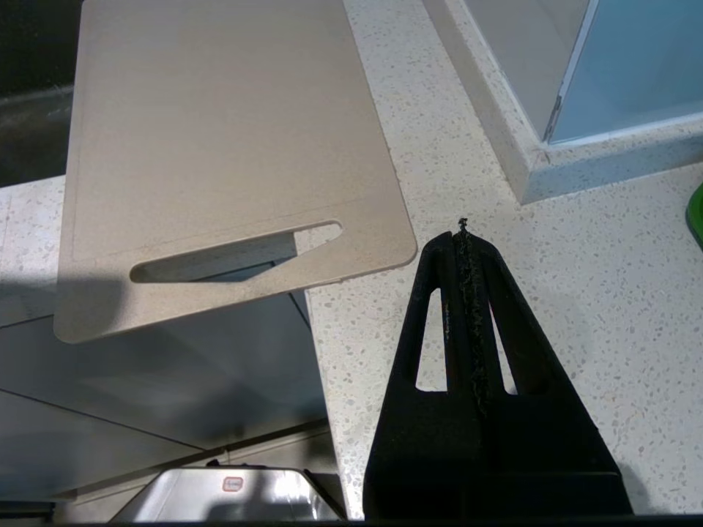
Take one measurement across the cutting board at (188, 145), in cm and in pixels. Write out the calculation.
Real size ~ 24.9 cm
Edge pixels: (67, 174), (372, 103)
Size in pixels = sqrt((372 - 67)**2 + (174 - 103)**2) = 313 px
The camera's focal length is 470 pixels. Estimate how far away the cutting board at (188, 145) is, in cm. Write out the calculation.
Depth = focal length * real size / size in pixels = 470 * 24.9 / 313 = 37.4 cm
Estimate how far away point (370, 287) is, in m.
0.327
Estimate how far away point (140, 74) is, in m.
0.424
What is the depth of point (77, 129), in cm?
39.3
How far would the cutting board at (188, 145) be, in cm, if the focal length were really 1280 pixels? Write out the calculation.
Depth = focal length * real size / size in pixels = 1280 * 24.9 / 313 = 101.8 cm
